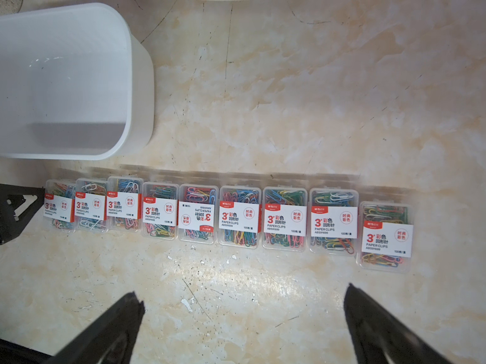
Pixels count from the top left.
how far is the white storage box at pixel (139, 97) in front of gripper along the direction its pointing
0.209 m

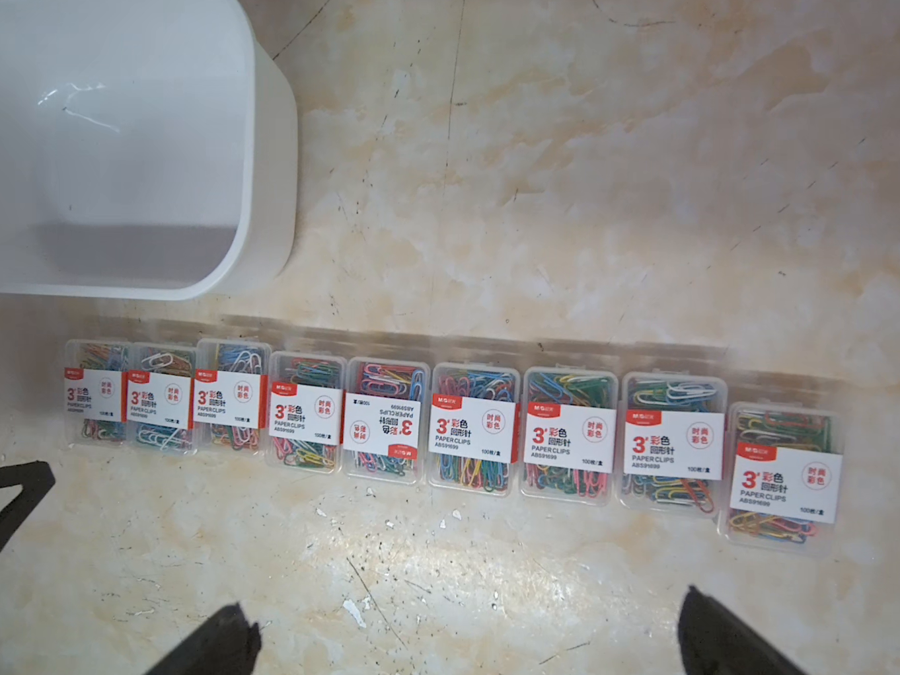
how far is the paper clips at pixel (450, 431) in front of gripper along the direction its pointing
0.155 m

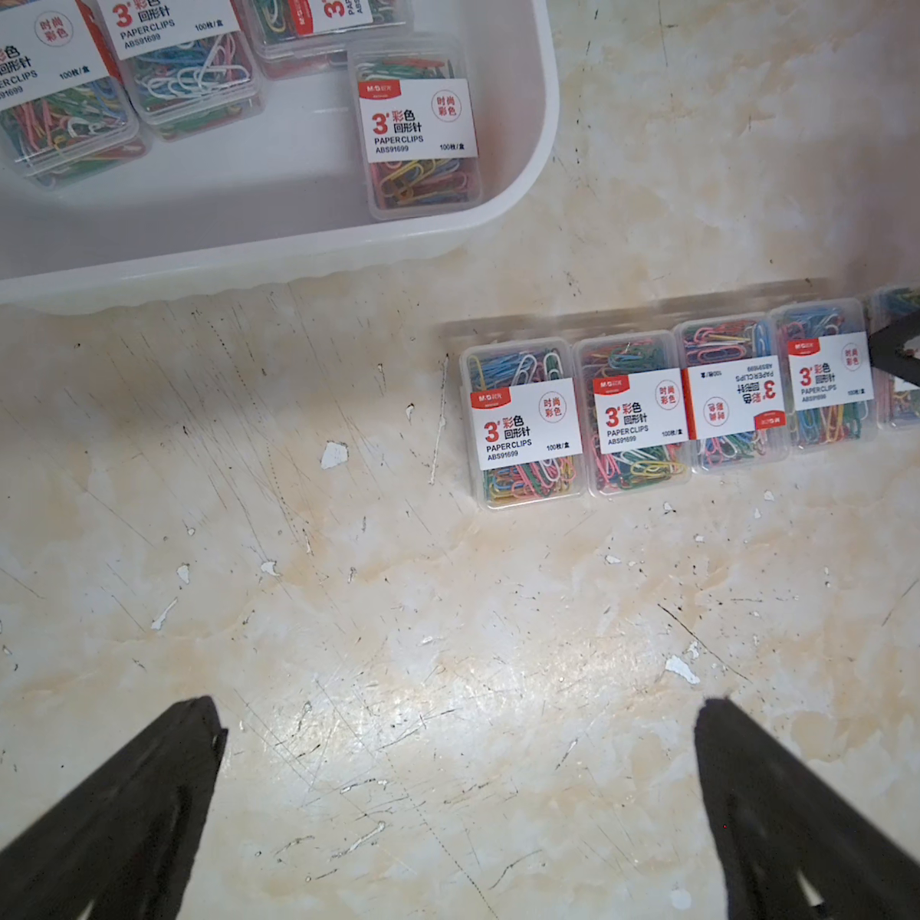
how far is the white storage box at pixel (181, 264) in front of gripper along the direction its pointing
0.109 m

